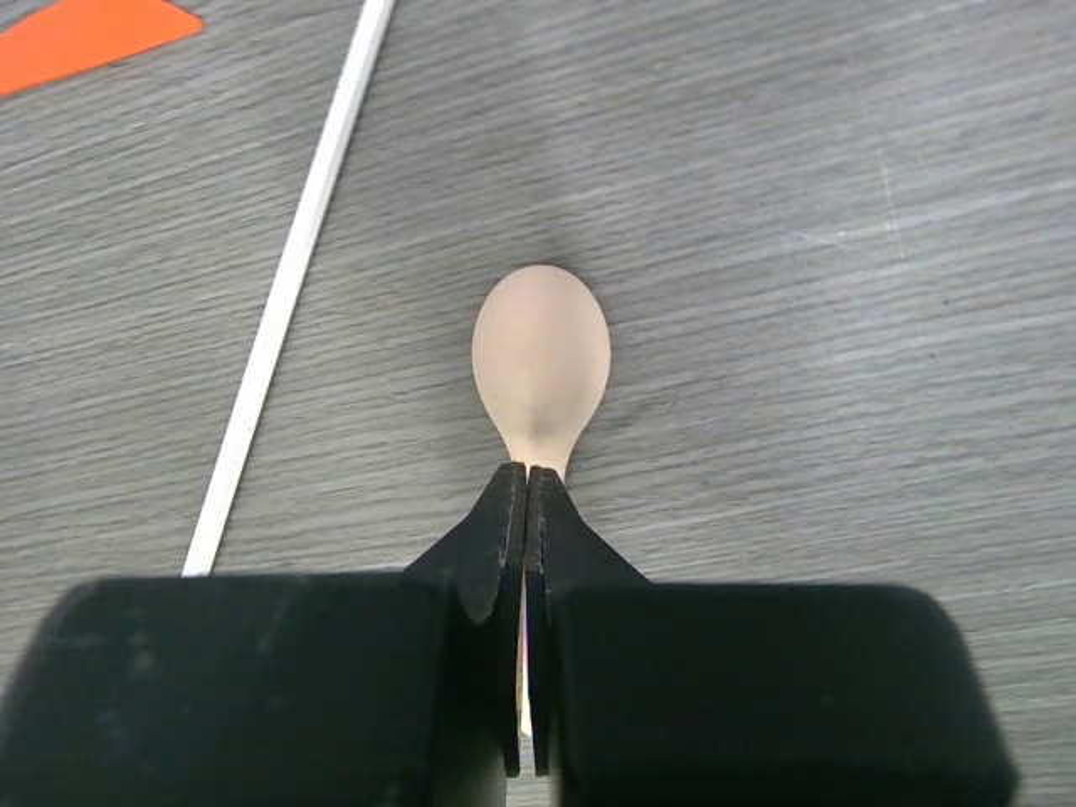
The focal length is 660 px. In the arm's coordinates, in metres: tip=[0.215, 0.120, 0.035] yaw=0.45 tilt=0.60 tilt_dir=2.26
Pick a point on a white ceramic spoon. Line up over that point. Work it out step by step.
White ceramic spoon: pixel (540, 345)
Going straight down, the gripper lands at: (539, 458)
Gap right in the picture ~ 0.001 m
Gap up in the picture ~ 0.029 m
Picture right, in the arm's axes = (cos(yaw), sin(yaw)) = (cos(0.45), sin(0.45)) = (0.900, 0.435)
Picture up, in the arm's axes = (-sin(yaw), cos(yaw)) = (-0.435, 0.900)
Move = gap right * picture right + gap up * picture up = 0.001 * (0.900, 0.435) + 0.029 * (-0.435, 0.900) = (-0.012, 0.027) m
Goal = tip + move = (0.215, 0.120) + (-0.012, 0.027) = (0.203, 0.147) m
Length of the move = sqrt((-0.012)**2 + 0.027**2) = 0.030 m
Already lined up (within 0.02 m)? 0.030 >= 0.02, so no
